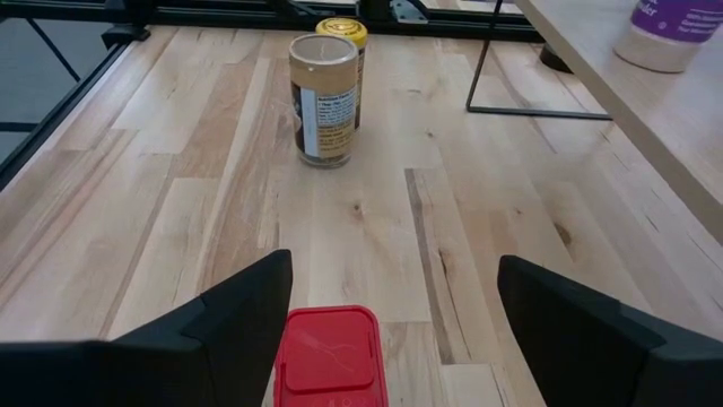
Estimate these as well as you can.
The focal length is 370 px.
Along the camera axes (x right, y up, z forward), how far is the tan-lidded jar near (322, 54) from the camera in each direction? Give signed values in centimetres. Answer: (-3.3, 12.7, 30.5)
Relative to the camera, where is the lid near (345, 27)? Axes are x right, y up, z forward; units are centimetres. Answer: (-1.6, 16.7, 34.0)
